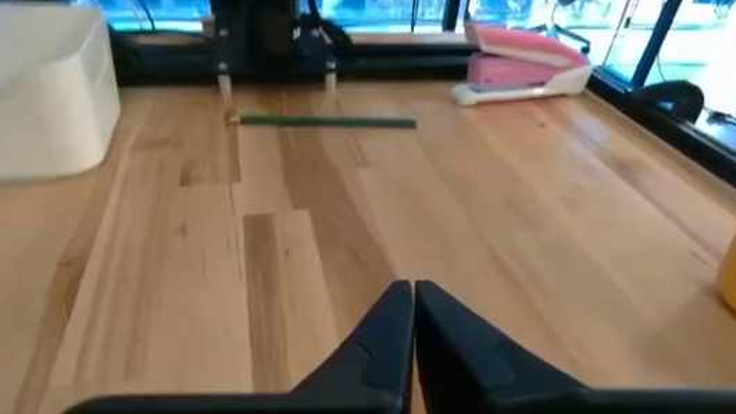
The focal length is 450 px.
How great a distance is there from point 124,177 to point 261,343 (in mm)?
186

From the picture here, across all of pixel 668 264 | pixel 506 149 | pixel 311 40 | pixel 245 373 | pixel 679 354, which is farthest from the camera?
pixel 311 40

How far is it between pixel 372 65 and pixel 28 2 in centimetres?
31.6

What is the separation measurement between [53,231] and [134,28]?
1.329 feet

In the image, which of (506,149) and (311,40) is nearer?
(506,149)

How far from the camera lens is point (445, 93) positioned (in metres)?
0.498

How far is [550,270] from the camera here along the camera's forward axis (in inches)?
11.19

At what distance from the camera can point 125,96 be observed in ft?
1.428

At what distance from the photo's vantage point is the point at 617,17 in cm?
335.6

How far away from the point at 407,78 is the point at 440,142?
5.60 inches

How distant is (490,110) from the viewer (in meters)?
0.474

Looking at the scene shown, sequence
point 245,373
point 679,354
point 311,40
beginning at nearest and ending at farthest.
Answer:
1. point 245,373
2. point 679,354
3. point 311,40

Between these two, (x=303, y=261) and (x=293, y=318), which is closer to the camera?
(x=293, y=318)

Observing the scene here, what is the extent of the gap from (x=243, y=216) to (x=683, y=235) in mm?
316

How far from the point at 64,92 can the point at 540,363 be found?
0.329m

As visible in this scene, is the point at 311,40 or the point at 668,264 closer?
the point at 668,264

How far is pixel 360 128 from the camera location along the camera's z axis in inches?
16.43

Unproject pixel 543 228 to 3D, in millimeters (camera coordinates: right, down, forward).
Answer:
(125, 15, 318)

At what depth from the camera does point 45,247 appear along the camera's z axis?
267 millimetres

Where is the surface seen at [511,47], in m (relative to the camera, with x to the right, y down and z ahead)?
(0.144, -0.159, 0.452)

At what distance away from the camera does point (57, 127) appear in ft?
0.983

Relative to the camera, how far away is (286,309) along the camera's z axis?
244 millimetres

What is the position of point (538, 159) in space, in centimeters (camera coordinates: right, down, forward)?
(15.1, -4.2, 39.7)
